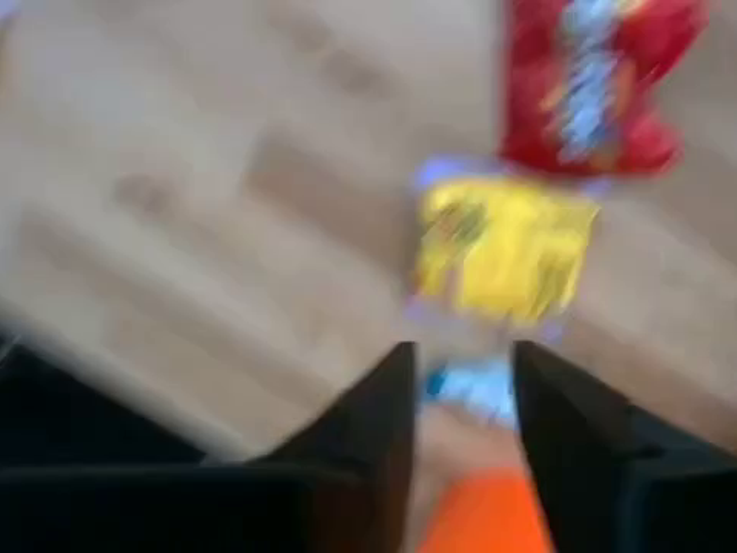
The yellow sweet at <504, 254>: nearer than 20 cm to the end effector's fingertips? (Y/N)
Y
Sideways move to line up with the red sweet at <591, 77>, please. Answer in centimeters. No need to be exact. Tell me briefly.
5 cm to the right, approximately.
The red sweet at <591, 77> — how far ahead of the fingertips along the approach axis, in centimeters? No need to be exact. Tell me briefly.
About 10 cm along the axis.
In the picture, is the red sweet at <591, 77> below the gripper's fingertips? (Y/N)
N.
